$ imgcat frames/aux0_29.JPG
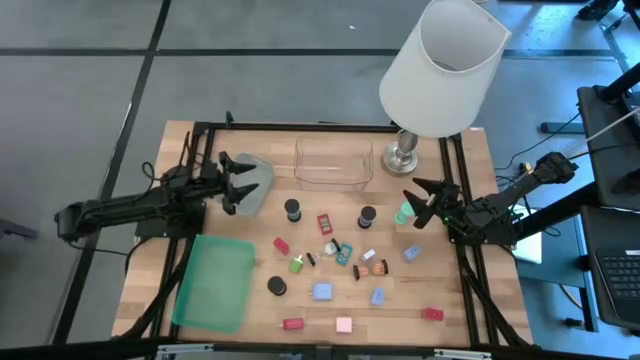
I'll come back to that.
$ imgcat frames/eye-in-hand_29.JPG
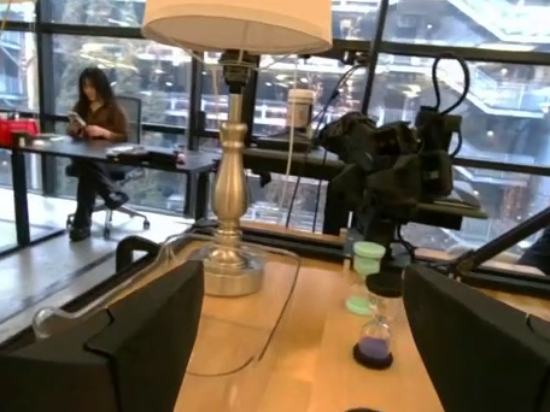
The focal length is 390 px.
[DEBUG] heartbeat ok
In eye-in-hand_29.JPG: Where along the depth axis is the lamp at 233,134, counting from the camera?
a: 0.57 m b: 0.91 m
a
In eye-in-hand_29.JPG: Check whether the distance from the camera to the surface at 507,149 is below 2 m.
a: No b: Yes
a
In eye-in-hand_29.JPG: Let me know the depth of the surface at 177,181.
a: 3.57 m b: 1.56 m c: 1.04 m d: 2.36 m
a
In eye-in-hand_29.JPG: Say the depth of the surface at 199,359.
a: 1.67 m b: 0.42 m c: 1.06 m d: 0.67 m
b
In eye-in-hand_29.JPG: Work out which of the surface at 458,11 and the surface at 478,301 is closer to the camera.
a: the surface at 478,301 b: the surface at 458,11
a
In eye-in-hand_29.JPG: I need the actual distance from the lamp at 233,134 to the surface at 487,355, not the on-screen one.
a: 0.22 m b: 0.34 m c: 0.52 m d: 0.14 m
c
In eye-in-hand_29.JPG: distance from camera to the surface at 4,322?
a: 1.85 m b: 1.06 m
a
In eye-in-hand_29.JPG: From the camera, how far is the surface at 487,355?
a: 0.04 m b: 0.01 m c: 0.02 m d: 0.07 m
d
